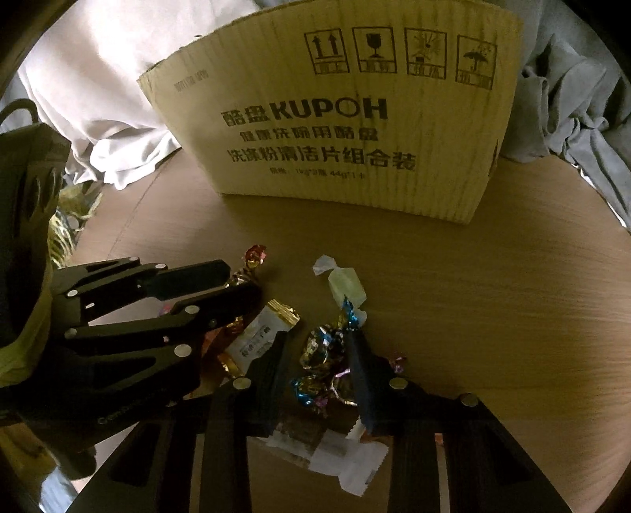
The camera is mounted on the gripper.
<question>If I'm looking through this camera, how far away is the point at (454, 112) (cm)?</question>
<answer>8.1 centimeters.</answer>
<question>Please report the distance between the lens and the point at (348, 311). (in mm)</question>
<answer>129 millimeters.</answer>
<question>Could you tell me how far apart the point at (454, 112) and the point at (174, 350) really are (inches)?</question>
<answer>6.0 inches.</answer>
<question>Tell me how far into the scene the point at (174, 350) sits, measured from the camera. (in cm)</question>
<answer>7.4 centimeters.</answer>
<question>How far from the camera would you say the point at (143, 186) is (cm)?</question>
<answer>30.1 centimeters.</answer>
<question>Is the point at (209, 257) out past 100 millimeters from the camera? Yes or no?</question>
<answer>Yes.</answer>
